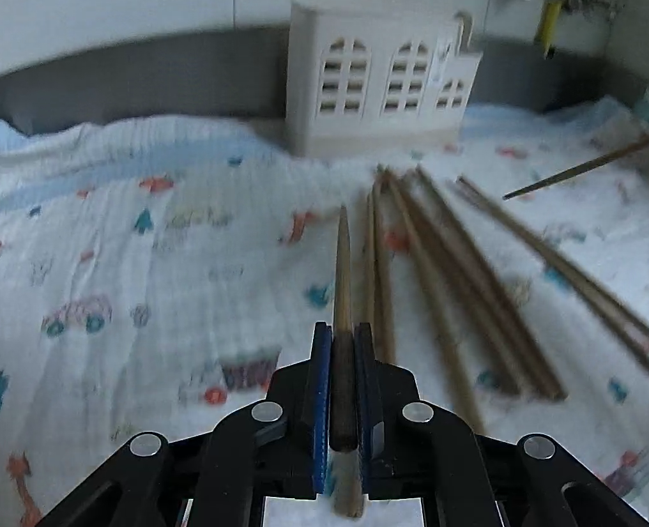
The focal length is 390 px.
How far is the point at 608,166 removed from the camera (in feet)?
1.341

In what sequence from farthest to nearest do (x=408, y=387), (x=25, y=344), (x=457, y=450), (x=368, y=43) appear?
(x=368, y=43) > (x=25, y=344) > (x=408, y=387) > (x=457, y=450)

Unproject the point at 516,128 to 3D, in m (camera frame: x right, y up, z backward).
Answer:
(0.259, 0.179, -0.464)

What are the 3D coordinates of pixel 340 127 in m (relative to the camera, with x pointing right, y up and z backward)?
(0.014, 0.123, -0.342)

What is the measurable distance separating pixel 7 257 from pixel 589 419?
0.416m

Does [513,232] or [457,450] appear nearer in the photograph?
[457,450]

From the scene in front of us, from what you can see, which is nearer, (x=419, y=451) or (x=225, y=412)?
(x=419, y=451)

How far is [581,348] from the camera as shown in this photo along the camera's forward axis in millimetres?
211

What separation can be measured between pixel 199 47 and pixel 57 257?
237 millimetres

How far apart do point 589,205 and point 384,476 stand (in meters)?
0.388

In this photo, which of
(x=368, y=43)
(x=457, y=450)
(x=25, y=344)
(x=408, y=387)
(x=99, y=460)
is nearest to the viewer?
(x=457, y=450)

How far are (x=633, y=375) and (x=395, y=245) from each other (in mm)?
195

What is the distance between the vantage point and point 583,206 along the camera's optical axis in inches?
13.14

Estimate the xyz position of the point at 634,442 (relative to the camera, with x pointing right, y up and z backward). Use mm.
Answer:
(178, -110, -159)

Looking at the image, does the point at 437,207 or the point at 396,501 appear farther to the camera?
the point at 437,207

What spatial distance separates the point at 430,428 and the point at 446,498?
0.065 ft

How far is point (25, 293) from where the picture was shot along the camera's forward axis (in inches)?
8.57

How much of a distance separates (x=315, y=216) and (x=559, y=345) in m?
0.196

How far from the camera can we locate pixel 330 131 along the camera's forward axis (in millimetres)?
344

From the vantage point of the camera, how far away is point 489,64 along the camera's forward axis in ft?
1.465

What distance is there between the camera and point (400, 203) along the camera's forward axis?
304mm

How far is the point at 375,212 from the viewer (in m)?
0.299

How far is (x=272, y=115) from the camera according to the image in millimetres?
406
